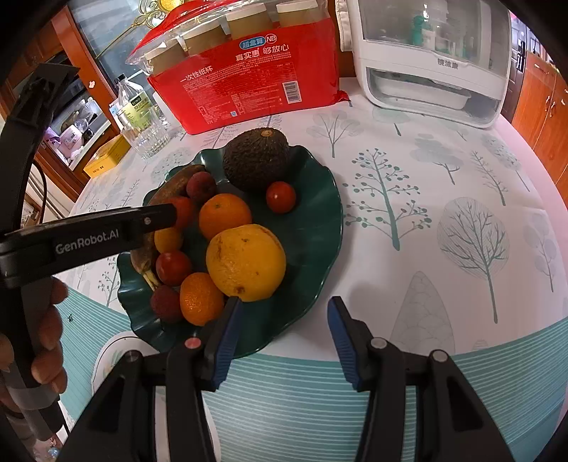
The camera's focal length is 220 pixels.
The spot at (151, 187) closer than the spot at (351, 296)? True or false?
False

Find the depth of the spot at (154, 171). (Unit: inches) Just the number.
12.5

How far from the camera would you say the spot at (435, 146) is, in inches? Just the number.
8.1

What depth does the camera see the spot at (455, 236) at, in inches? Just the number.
6.0

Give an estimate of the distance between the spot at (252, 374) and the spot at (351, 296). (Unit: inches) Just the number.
3.8

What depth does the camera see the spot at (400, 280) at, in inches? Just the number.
5.9

